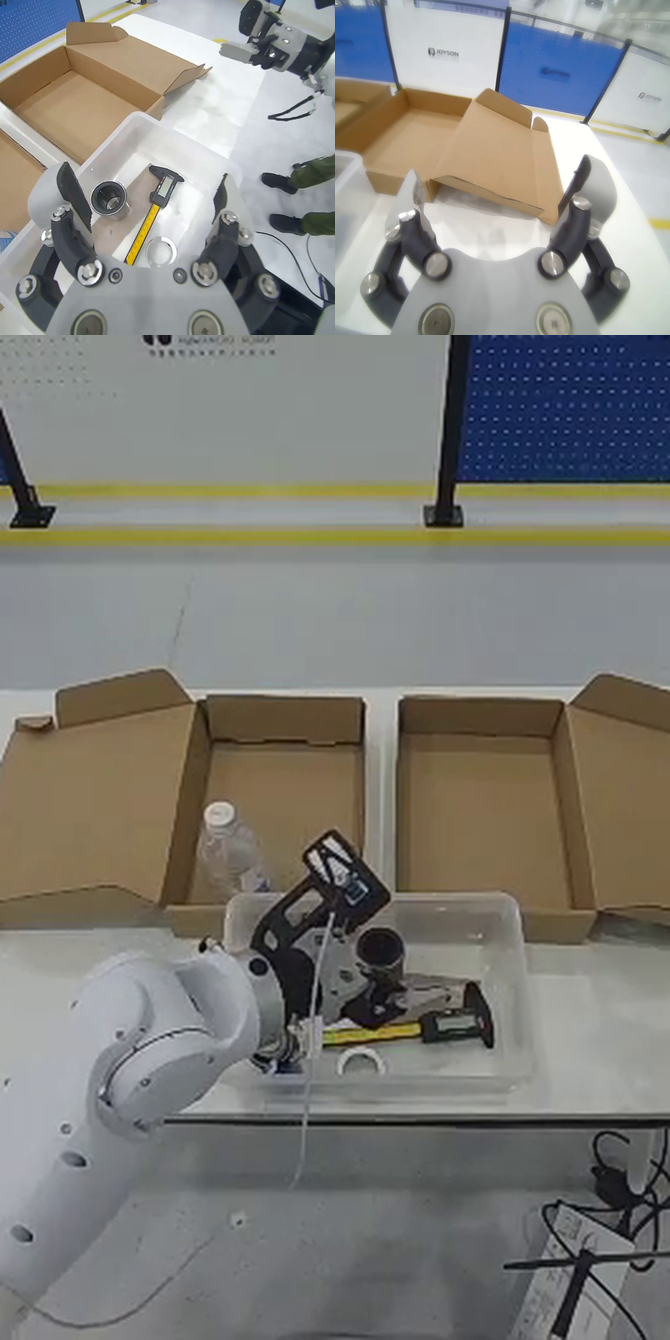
> What distance separates the brown sheet @ column 109, row 233 from the camera, in cm? No need to be exact. Write numbers in words.
twenty-five centimetres
> The dark metal sleeve @ column 109, row 200 is it farther from camera than the point at column 24, row 100?
no
> how far is it the brown sheet @ column 109, row 233 to the digital caliper @ column 159, row 203
In cm, please. No need to be exact. Write numbers in words.
ten centimetres
> Could you estimate how far the digital caliper @ column 159, row 203 is from the camera, in cm? No need to be exact. Write numbers in words.
twenty-seven centimetres
> For this image, determine the depth of the point at column 254, row 153. In cm, please. No need to be exact. Write numbers in words.
one hundred thirty-four centimetres
> Of the point at column 97, row 157 and the point at column 80, row 143, which one is farther from the camera?
the point at column 80, row 143
